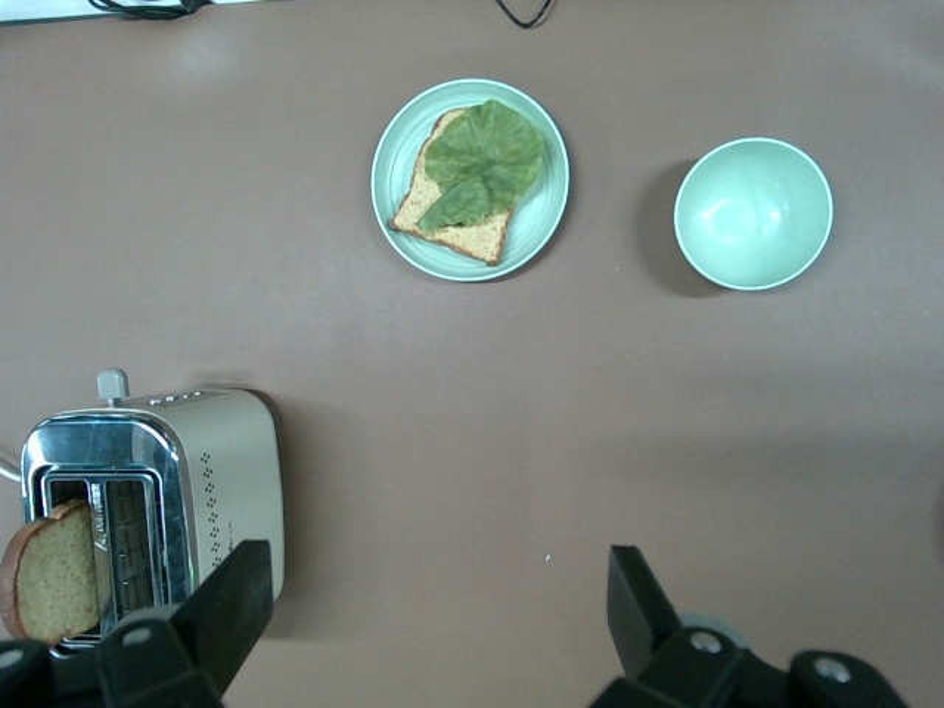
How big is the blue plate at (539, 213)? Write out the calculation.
Real size ~ 20.1 cm
Edge pixels: (470, 78), (470, 280)
Apparent size = 280 - 78 = 202 px
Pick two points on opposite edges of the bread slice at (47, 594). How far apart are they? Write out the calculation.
Real size ~ 10.5 cm
Edge pixels: (41, 518), (52, 644)
Apparent size = sqrt((52 - 41)**2 + (644 - 518)**2) = 126 px
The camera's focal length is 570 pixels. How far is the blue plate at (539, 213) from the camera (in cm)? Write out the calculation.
Depth = focal length * real size / apparent size = 570 * 20.1 / 202 = 56.7 cm
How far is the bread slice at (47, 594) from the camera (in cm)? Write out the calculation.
Depth = focal length * real size / apparent size = 570 * 10.5 / 126 = 47.5 cm
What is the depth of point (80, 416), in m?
0.48
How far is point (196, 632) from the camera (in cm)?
11.5
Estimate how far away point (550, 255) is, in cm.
58.4
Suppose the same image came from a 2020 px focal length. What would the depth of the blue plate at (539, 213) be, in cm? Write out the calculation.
Depth = focal length * real size / apparent size = 2020 * 20.1 / 202 = 201.0 cm
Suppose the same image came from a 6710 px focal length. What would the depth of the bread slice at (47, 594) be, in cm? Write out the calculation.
Depth = focal length * real size / apparent size = 6710 * 10.5 / 126 = 559.2 cm
